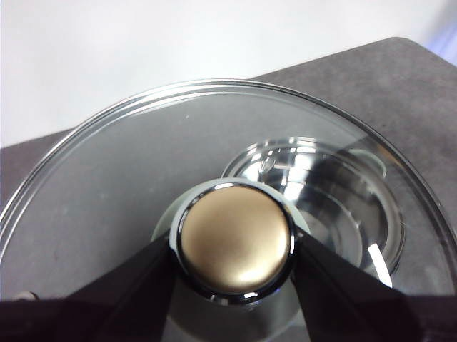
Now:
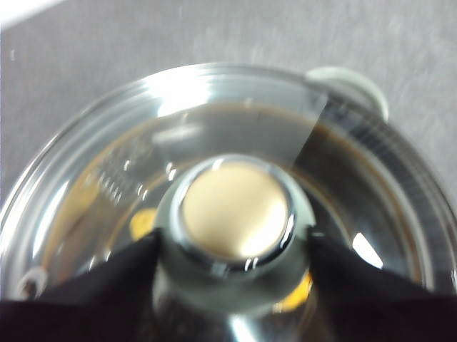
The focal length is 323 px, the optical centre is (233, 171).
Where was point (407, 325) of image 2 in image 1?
on the gripper
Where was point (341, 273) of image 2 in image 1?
on the gripper
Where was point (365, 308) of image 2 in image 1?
on the gripper
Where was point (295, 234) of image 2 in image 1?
moved
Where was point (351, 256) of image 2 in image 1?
on the gripper
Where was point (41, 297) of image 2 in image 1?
on the gripper
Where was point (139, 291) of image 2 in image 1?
on the gripper
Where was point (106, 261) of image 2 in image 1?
on the gripper
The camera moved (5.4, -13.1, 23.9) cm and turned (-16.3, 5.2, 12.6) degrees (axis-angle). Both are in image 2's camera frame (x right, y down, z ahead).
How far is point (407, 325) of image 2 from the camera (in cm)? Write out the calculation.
In image 1: it moves with the camera, so can't triangulate
Estimated depth ~ 7.0 cm
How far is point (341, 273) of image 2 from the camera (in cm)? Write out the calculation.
In image 1: it moves with the camera, so can't triangulate
Estimated depth ~ 9.8 cm
